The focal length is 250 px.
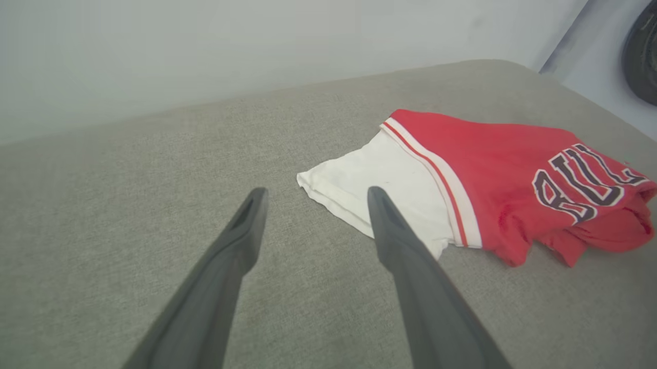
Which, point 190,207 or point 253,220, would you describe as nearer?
point 253,220

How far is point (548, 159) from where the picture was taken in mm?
223

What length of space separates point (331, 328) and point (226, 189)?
14.8cm

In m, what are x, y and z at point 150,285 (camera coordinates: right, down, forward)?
(-0.126, 0.078, 0.172)

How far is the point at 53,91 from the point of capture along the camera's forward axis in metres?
0.394

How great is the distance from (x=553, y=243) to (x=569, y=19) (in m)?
1.067

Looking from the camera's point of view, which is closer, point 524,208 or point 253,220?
point 253,220

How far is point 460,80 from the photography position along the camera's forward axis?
1.430 feet

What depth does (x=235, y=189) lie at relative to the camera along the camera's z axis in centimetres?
23.3

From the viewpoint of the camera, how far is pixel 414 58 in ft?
2.169

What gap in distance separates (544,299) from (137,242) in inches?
12.96

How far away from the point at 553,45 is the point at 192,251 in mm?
1284

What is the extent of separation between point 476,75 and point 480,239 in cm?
39.1

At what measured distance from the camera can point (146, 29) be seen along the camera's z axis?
39.4 centimetres

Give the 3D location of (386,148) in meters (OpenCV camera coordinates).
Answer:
(0.064, -0.029, 0.268)

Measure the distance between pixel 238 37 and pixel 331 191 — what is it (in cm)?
39.3

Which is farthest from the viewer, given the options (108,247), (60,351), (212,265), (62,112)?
(62,112)

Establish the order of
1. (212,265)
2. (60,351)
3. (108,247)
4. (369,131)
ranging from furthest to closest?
(369,131)
(108,247)
(60,351)
(212,265)

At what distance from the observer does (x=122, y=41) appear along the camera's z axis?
39.1 cm

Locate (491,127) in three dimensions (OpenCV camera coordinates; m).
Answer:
(0.176, -0.052, 0.263)

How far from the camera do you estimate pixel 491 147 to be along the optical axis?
0.243m

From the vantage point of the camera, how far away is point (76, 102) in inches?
16.53

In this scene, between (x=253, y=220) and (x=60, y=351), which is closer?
(x=253, y=220)
